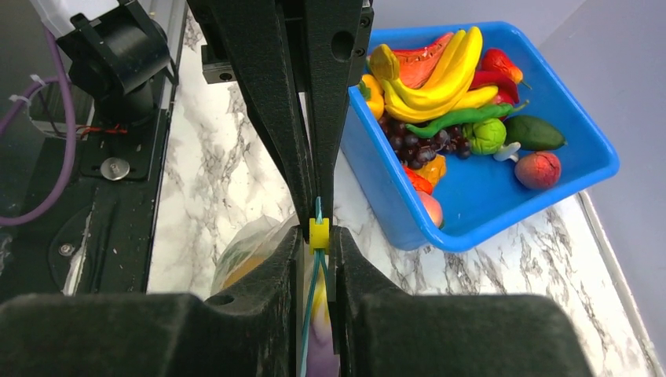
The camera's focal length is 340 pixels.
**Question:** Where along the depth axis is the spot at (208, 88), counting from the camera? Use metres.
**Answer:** 0.491 m

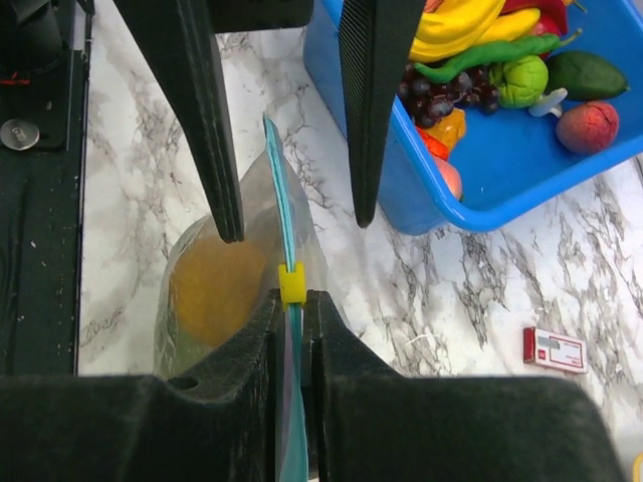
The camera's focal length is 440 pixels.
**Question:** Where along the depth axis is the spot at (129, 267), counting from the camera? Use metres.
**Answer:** 0.370 m

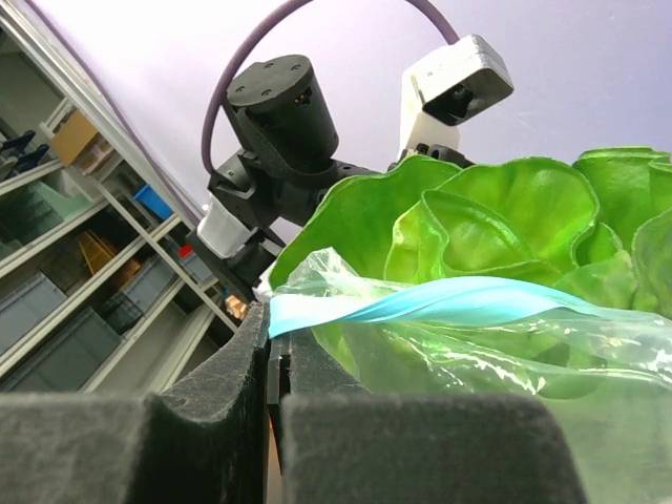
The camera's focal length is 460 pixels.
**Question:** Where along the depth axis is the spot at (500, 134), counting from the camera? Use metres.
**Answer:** 0.659 m

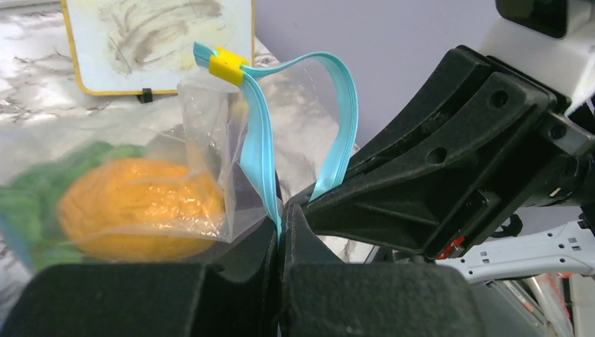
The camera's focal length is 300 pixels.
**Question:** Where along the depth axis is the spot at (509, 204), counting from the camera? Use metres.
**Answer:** 0.144 m

